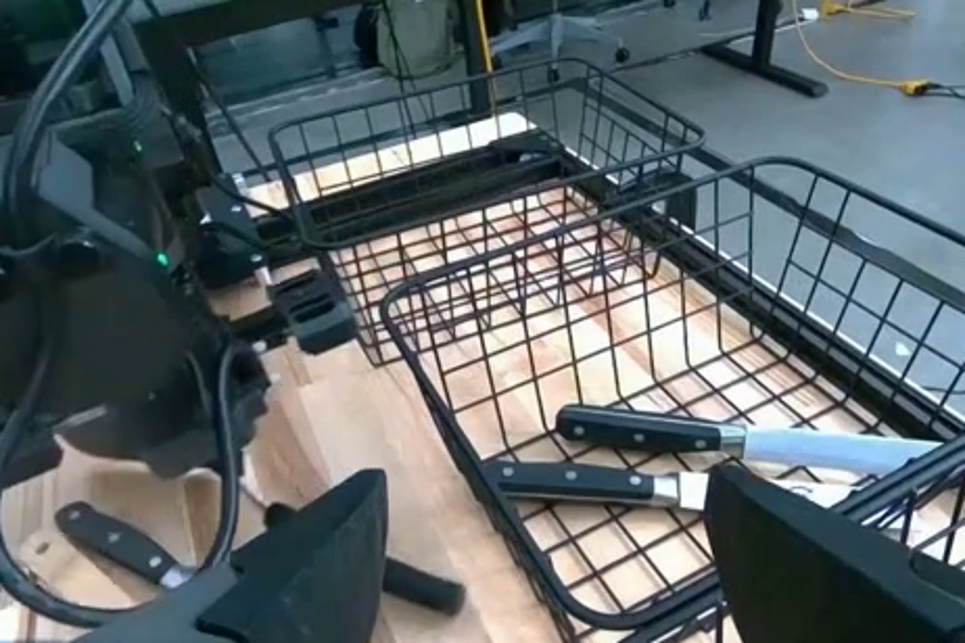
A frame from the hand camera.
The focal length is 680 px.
(1) Where is the black handle at (97, 531) relative to my fingertips, in my own frame? Give it in metres.
Solution: 0.243 m to the left, 0.168 m down, 0.240 m forward.
(2) In the left-right direction, how far is the knife at (621, 429) from the fingers? Give it in metres.
Solution: 0.066 m to the right.
(3) Is the knife at (621, 429) still farther away than 0.4 m along the line the tool tip is pointing?
Solution: No.
